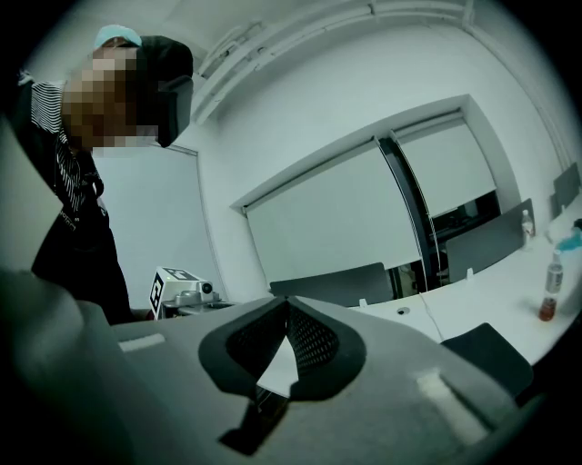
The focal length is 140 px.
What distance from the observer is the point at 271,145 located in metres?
0.849

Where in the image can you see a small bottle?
(547, 292)

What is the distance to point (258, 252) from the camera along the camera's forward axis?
1.112 metres

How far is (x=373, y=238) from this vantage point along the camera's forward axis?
71.7cm

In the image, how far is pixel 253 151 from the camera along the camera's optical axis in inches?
36.54

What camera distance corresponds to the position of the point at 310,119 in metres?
0.706

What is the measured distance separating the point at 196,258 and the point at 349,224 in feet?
3.210

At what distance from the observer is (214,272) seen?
827mm

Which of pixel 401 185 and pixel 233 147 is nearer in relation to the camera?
pixel 401 185

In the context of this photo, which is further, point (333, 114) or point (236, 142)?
point (236, 142)

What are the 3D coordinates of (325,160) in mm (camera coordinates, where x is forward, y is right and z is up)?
(808, 215, 444)

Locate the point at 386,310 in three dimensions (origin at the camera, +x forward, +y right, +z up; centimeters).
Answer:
(51.0, 44.9, -38.1)

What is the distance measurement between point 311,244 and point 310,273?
20.5 centimetres

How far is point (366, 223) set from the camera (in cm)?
72.9

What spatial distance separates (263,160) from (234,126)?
1.955ft

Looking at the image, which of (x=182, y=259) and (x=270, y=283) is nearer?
(x=182, y=259)

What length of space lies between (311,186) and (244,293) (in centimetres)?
90.5

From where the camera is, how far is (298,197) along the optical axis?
918 millimetres
